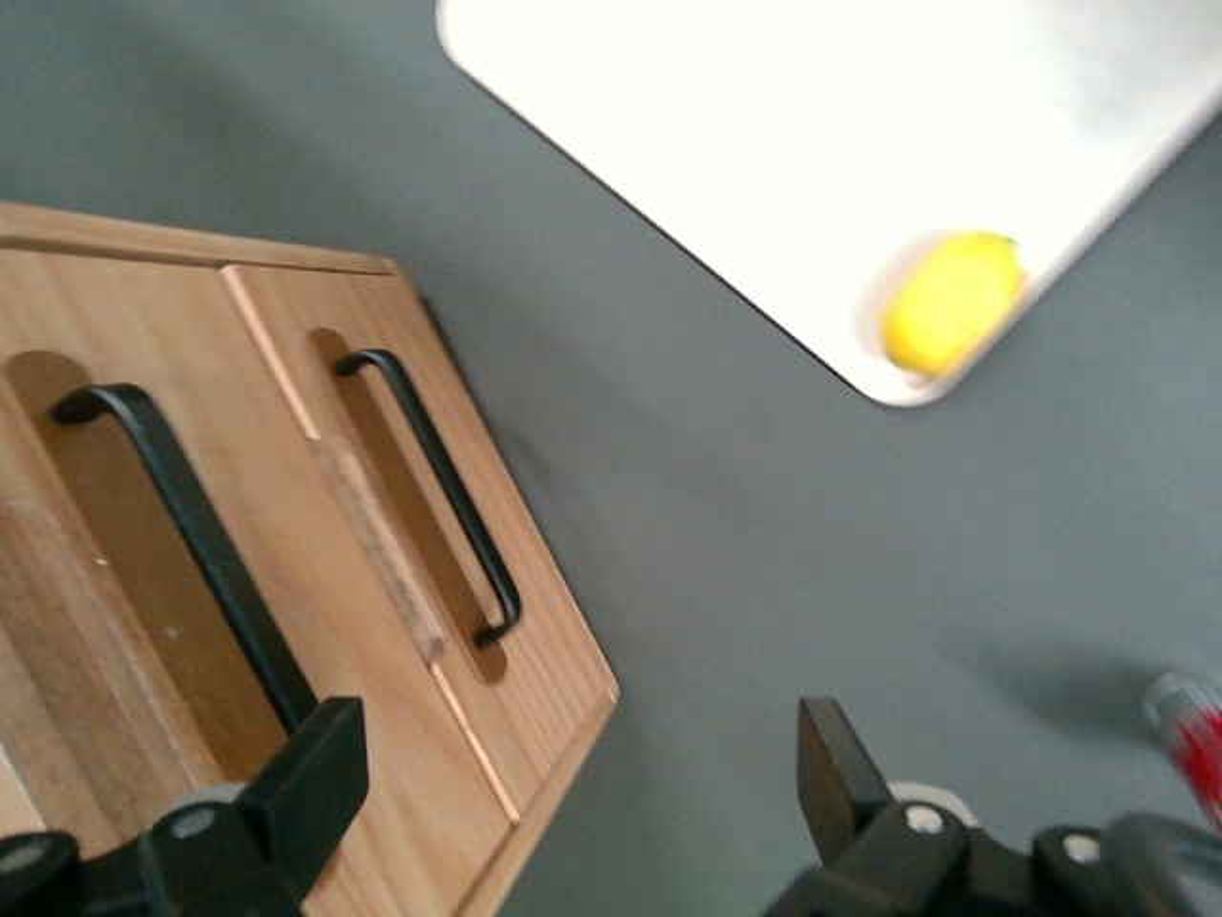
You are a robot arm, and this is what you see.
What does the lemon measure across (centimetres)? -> ~5.1 centimetres
